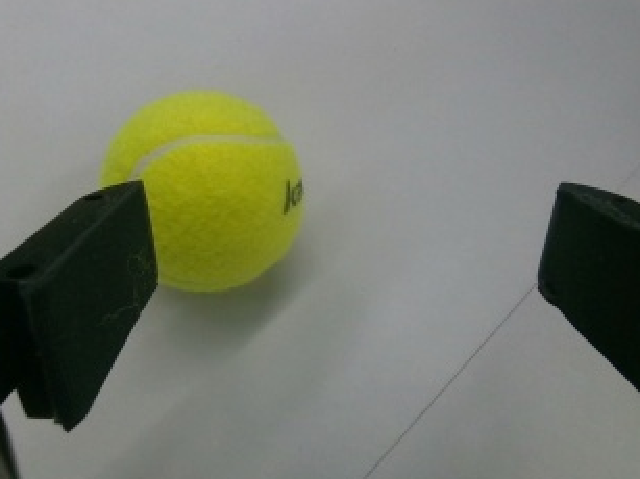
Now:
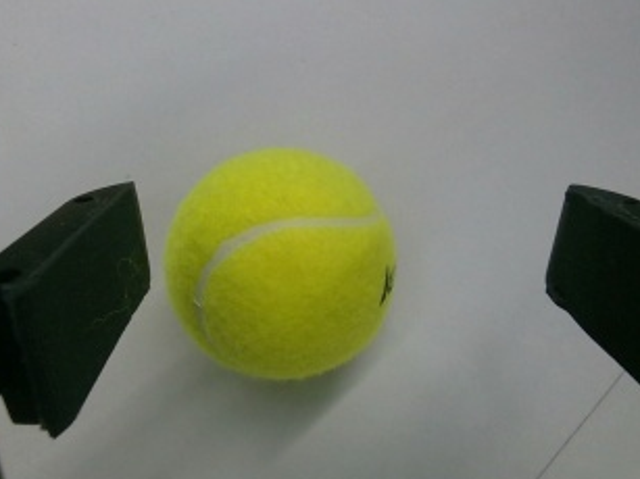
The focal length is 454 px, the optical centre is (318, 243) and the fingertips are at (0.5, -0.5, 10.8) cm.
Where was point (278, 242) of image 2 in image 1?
[183, 154]
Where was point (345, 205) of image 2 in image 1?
[244, 126]
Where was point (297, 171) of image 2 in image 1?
[202, 102]
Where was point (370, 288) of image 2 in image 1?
[269, 194]
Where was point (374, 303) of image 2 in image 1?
[275, 209]
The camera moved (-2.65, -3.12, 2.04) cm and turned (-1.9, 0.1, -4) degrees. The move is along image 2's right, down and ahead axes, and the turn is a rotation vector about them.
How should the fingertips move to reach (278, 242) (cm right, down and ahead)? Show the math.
Same point in image 1: (183, 154)
Lens distortion: small
Without the rotation = (183, 154) rotated by (1.9, -0.1, 4) degrees = (188, 129)
Disparity in y = 129 - 242 = -113 px
Pixels from centre = 129 - 243 = -114 px
Depth = (focal length * move down - pixels from centre * move ahead) / disparity = (454 * (-3.12) - (-114) * 2.04) / (-113) = (-1416.48 - (-232.56)) / (-113) = -1183.92 / (-113) = 10.5 cm
Right of the camera = (x - centre x) * depth / focal length = (278 - 318) * 10.5 / 454 = -0.9 cm
Down from the camera = (y - centre y) * depth / focal length = (242 - 243) * 10.5 / 454 = 0.0 cm
From the fingertips = (right, down, depth) - fingertips = (-0.9, 0.0, 10.5) - (0.5, -0.5, 10.8) = (-1.4, 0.5, -0.3) cm
Between the fingers? yes
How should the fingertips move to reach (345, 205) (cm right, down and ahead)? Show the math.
Same point in image 1: (244, 126)
Lens distortion: small
Without the rotation = (244, 126) rotated by (1.9, -0.1, 4) degrees = (251, 105)
Disparity in y = 105 - 205 = -100 px
Pixels from centre = 105 - 243 = -138 px
Depth = (focal length * move down - pixels from centre * move ahead) / disparity = (454 * (-3.12) - (-138) * 2.04) / (-100) = (-1416.48 - (-281.52)) / (-100) = -1134.96 / (-100) = 11.3 cm
Right of the camera = (x - centre x) * depth / focal length = (345 - 318) * 11.3 / 454 = 0.7 cm
Down from the camera = (y - centre y) * depth / focal length = (205 - 243) * 11.3 / 454 = -0.9 cm
From the fingertips = (right, down, depth) - fingertips = (0.7, -0.9, 11.3) - (0.5, -0.5, 10.8) = (0.2, -0.4, 0.5) cm
Between the fingers? maybe
